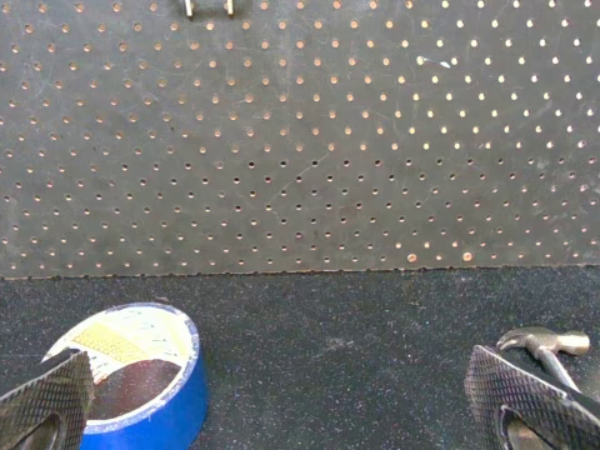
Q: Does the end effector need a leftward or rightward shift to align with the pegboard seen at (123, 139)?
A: It's left for the pegboard.
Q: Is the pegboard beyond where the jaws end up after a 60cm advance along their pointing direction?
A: nope
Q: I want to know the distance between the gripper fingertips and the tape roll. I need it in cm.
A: 20.3cm, roughly.
